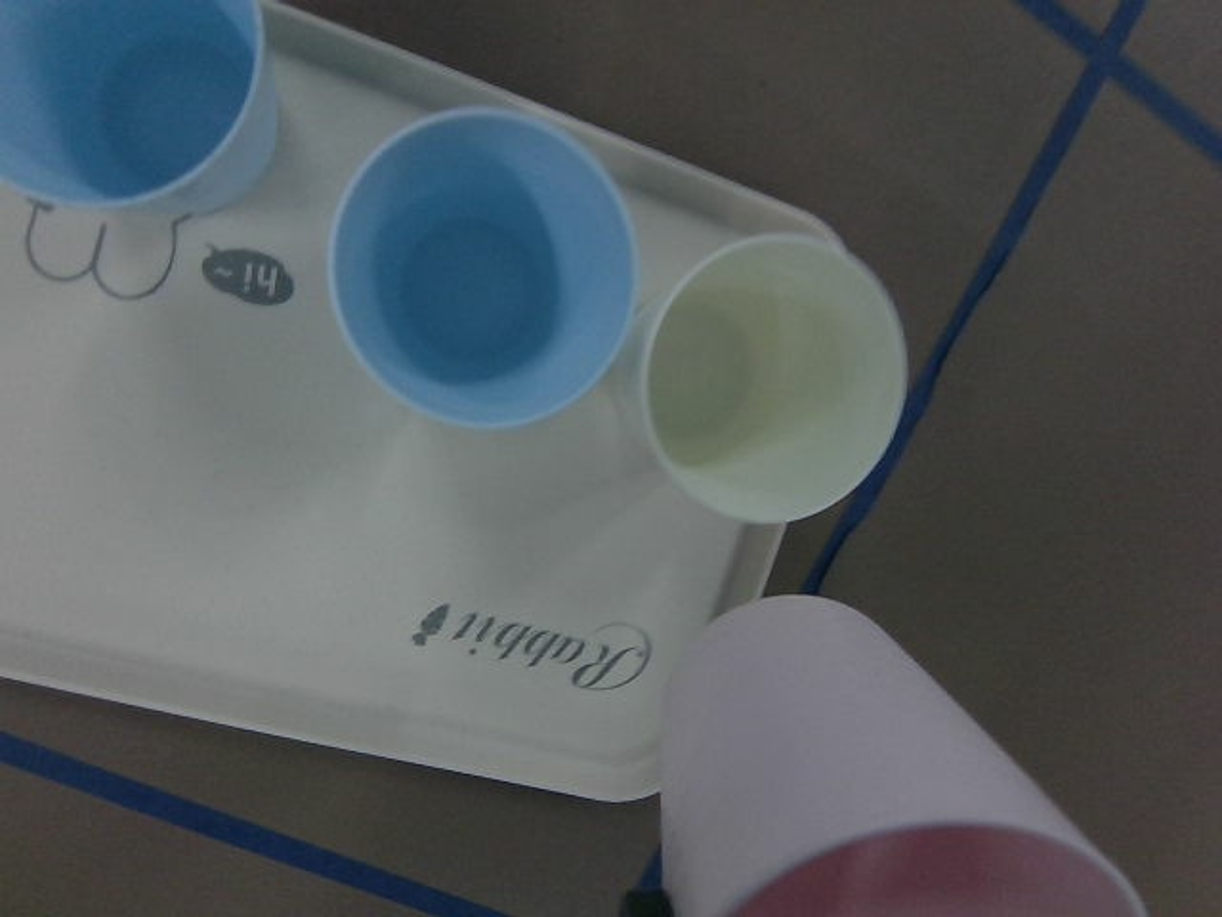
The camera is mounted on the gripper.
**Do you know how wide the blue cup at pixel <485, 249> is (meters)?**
0.076

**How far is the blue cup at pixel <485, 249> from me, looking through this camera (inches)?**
11.8

